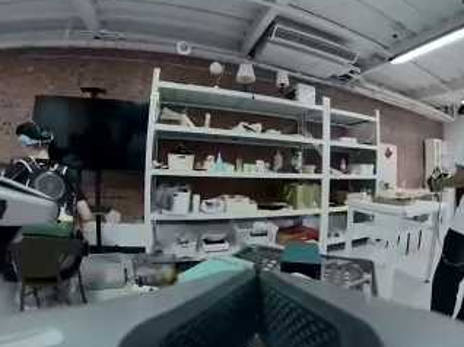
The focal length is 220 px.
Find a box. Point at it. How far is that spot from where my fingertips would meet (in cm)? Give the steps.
Where the fingertips would meet: at (244, 268), depth ≈ 10.7 cm
Box: at (299, 260), depth ≈ 78.2 cm
Forward = object depth - fingertip depth = 78.2 - 10.7 = 67.5 cm
Right of the fingertips ≈ 16.2 cm
Down from the fingertips ≈ 30.5 cm
Total distance = √(forward² + right² + down²) = √(67.5² + 16.2² + 30.5²) = 75.8 cm
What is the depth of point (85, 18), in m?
1.955
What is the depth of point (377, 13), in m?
2.048
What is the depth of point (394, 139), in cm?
400.7
